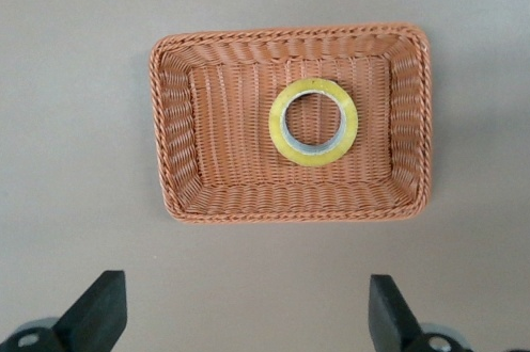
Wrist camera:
The longest side of the basket near (218, 82) is approximately 34.6 centimetres.
The real-world width of the basket near (218, 82) is close to 24.4 centimetres.
To fit around the yellow tape roll near (306, 155), the fingers should spread 11.3 centimetres.
Measured in 3D, the distance from the yellow tape roll near (306, 155) to the basket near (218, 82) is 15.9 centimetres.
